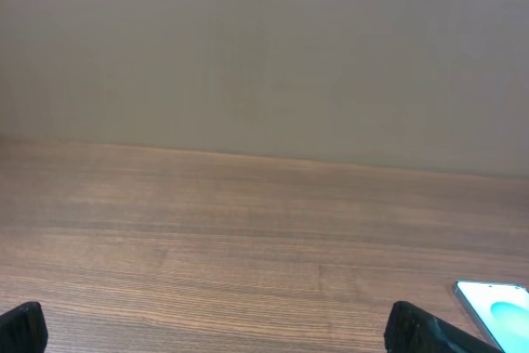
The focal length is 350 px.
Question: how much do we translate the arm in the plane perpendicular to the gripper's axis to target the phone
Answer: right 269 mm, down 170 mm

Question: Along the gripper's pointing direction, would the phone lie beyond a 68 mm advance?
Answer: yes

